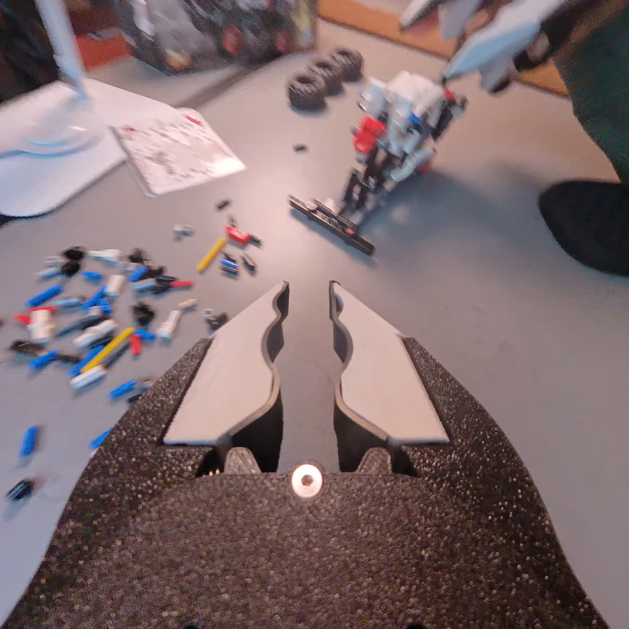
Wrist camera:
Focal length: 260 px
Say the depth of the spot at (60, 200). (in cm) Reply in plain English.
The spot at (60, 200) sits about 25.0 centimetres away.
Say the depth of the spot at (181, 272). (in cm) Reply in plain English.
The spot at (181, 272) sits about 22.8 centimetres away.
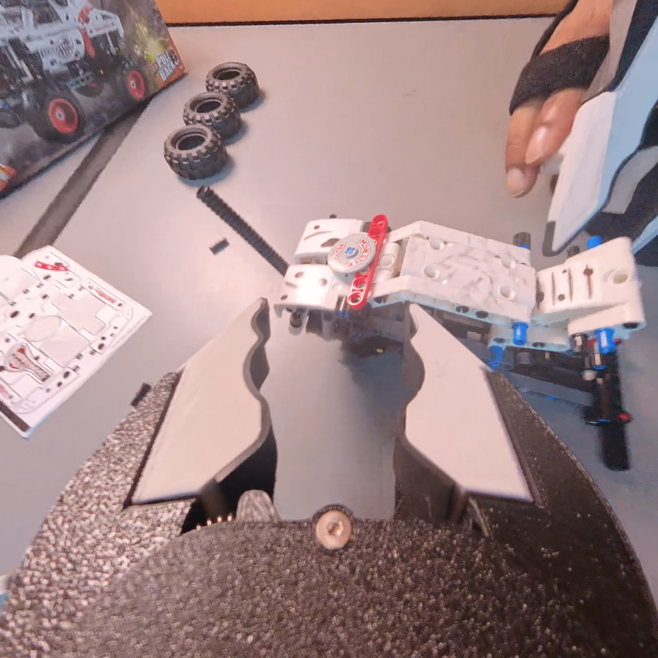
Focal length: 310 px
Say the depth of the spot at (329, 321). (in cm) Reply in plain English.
The spot at (329, 321) sits about 15.6 centimetres away.
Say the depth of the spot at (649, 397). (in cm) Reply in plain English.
The spot at (649, 397) sits about 17.7 centimetres away.
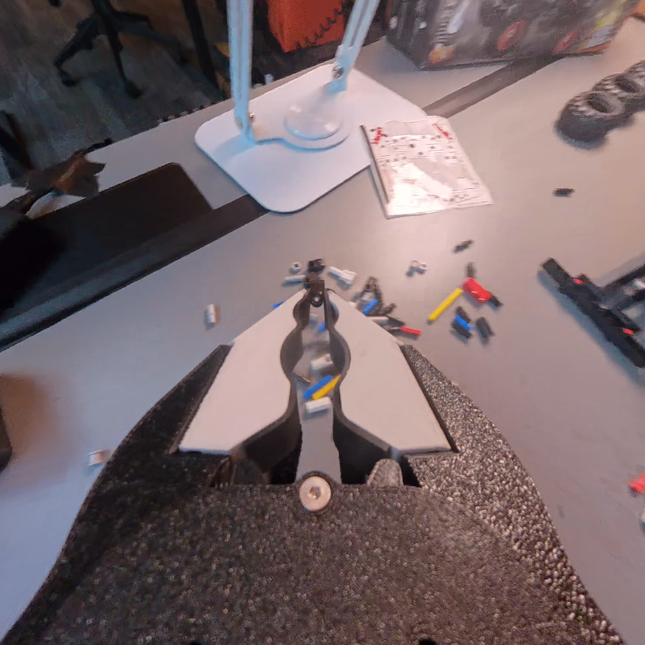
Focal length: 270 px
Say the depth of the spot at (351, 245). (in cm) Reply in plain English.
The spot at (351, 245) sits about 24.6 centimetres away.
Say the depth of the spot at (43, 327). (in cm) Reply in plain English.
The spot at (43, 327) sits about 21.2 centimetres away.
